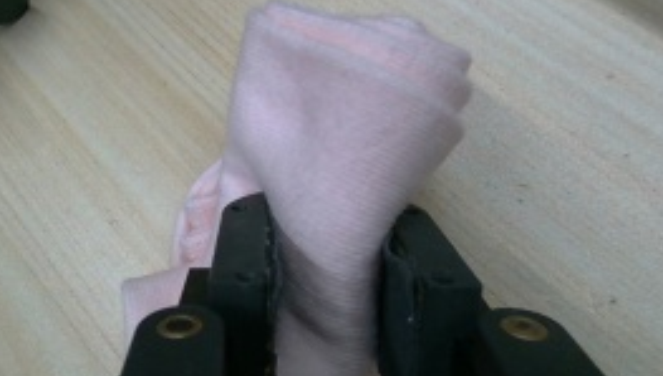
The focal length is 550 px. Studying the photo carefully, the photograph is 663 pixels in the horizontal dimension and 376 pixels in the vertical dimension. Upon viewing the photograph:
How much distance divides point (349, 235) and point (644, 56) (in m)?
0.080

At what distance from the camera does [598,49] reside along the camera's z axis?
0.125m

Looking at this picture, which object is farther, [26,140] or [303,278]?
[26,140]

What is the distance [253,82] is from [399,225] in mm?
36

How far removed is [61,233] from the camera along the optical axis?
13.5cm

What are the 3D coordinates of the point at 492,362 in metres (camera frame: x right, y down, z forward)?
(0.019, 0.021, 0.066)

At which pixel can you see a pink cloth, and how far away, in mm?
(346,147), 86 mm

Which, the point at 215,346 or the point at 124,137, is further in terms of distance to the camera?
the point at 124,137

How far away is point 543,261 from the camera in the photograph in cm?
11.5

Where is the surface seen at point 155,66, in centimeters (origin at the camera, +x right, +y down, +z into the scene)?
(-4.7, -3.2, 14.4)

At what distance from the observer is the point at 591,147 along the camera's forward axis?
0.120 m

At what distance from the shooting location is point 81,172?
0.455 ft

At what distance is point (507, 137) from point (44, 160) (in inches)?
4.61

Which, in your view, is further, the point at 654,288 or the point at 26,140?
the point at 26,140

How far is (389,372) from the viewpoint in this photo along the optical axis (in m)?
0.084

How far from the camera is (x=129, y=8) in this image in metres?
0.150

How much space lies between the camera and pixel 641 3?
0.414 ft

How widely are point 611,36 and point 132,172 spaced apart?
0.376ft
